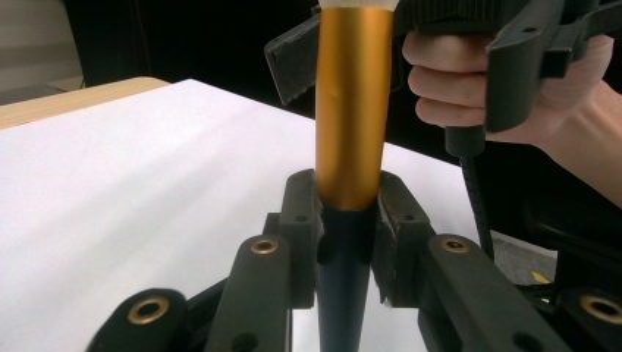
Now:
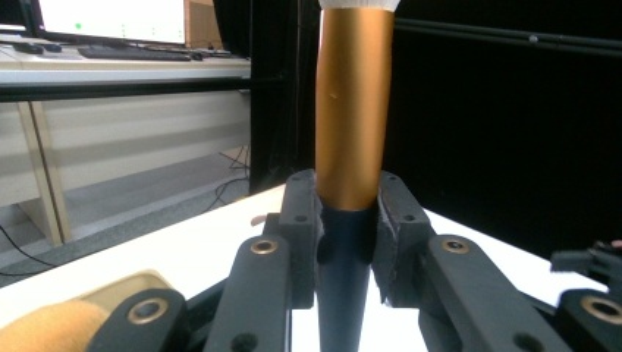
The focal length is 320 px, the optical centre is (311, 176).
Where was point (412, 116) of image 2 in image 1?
[273, 24]
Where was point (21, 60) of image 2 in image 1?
out of view
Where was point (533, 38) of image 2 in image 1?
out of view
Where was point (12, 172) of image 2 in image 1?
out of view
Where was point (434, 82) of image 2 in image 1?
out of view
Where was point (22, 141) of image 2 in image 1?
out of view
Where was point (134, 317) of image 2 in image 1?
on the gripper
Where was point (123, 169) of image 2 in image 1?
out of view
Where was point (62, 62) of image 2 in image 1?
out of view
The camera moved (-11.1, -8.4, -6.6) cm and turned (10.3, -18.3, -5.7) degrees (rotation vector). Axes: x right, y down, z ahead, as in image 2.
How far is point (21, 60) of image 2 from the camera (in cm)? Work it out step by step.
In image 1: out of view, so can't triangulate
Depth by eye ≈ 99.3 cm
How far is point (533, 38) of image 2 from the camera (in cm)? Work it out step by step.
In image 1: out of view, so can't triangulate
Depth by eye ≈ 90.6 cm
